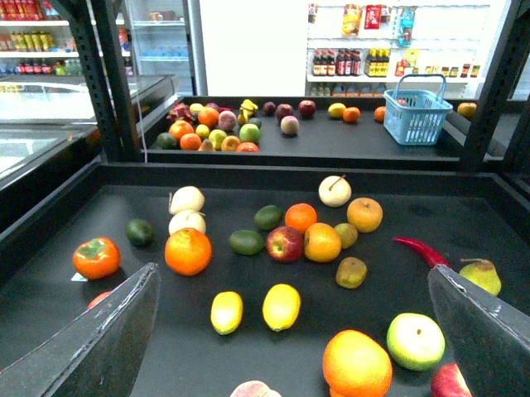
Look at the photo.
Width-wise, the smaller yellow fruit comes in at 5.7 cm.
